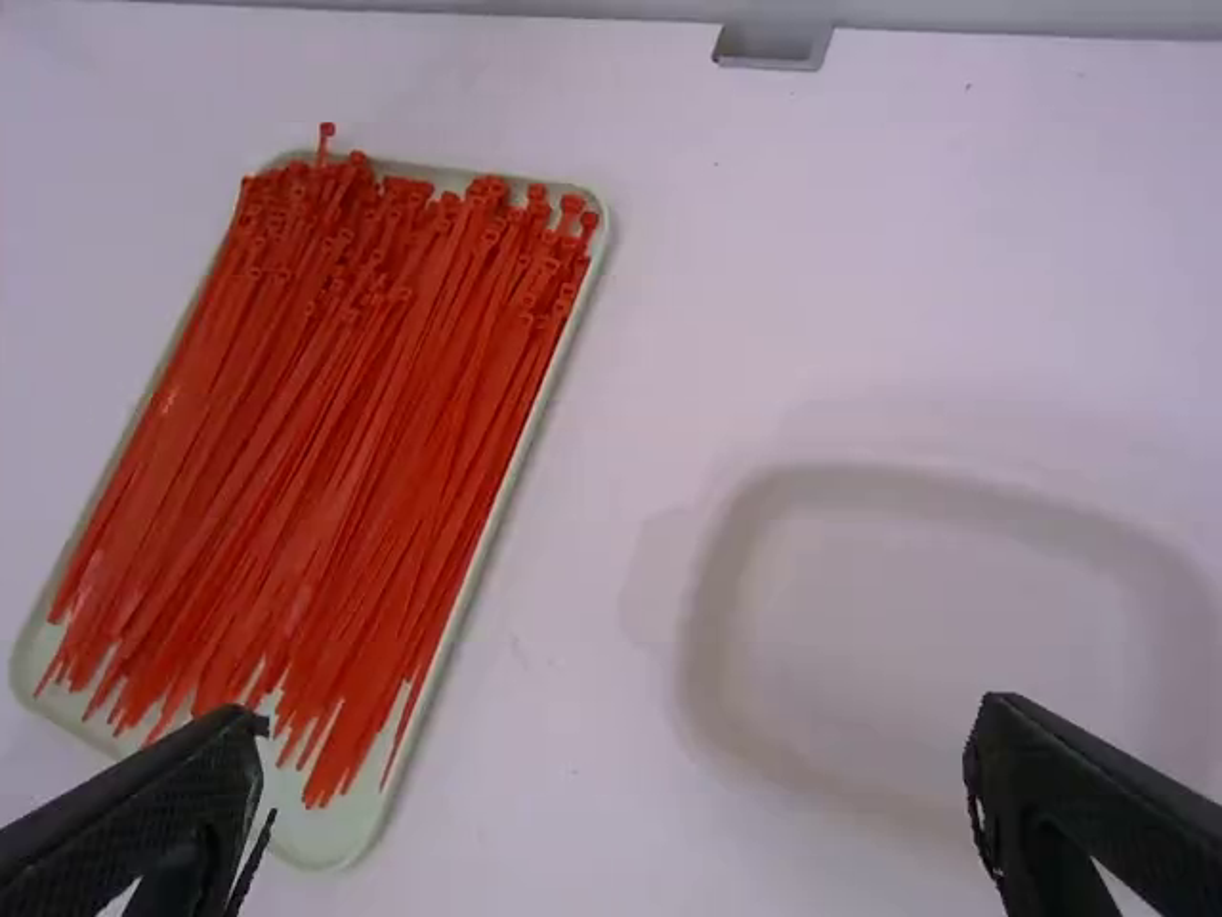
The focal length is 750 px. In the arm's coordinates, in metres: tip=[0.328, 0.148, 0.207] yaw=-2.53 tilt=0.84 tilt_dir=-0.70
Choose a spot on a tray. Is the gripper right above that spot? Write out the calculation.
Tray: at (354, 837)
Going straight down, the gripper lands at: (778, 739)
Gap right in the image: about -0.199 m
Gap up in the image: about -0.043 m
Image right, in the arm's axes = (cos(yaw), sin(yaw)) = (cos(-2.53), sin(-2.53)) = (-0.819, -0.574)
Image up, in the arm's axes = (-sin(yaw), cos(yaw)) = (0.574, -0.819)
Move = gap right * image right + gap up * image up = -0.199 * (-0.819, -0.574) + (-0.043) * (0.574, -0.819) = (0.138, 0.149) m
Goal = tip + move = (0.328, 0.148) + (0.138, 0.149) = (0.466, 0.297) m
Distance to move = sqrt(0.138^2 + 0.149^2) = 0.203 m
Lined up (within 0.02 m)? 0.203 >= 0.02, so no
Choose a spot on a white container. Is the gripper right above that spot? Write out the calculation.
White container: at (936, 633)
Going straight down, the gripper lands at: (778, 739)
Gap right in the image: about 0.068 m
Gap up in the image: about 0.040 m
Image right, in the arm's axes = (cos(yaw), sin(yaw)) = (cos(-2.53), sin(-2.53)) = (-0.819, -0.574)
Image up, in the arm's axes = (-sin(yaw), cos(yaw)) = (0.574, -0.819)
Move = gap right * image right + gap up * image up = 0.068 * (-0.819, -0.574) + 0.040 * (0.574, -0.819) = (-0.033, -0.072) m
Goal = tip + move = (0.328, 0.148) + (-0.033, -0.072) = (0.295, 0.076) m
Distance to move = sqrt((-0.033)^2 + (-0.072)^2) = 0.079 m
Lined up (within 0.02 m)? 0.079 >= 0.02, so no
